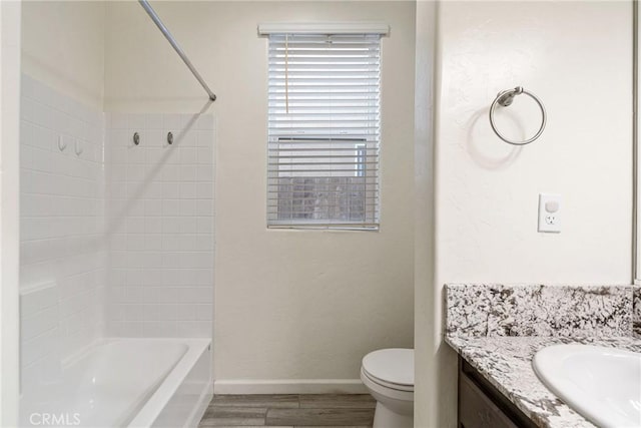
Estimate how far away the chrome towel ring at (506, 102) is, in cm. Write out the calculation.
Edges: (518, 86), (518, 146)
Actual span ≈ 17.1 cm
Span in the image = 146 - 86 = 60 px
Focal length ≈ 320 px
Distance from the camera = focal length * actual span / span in the image = 320 * 17.1 / 60 = 91.2 cm
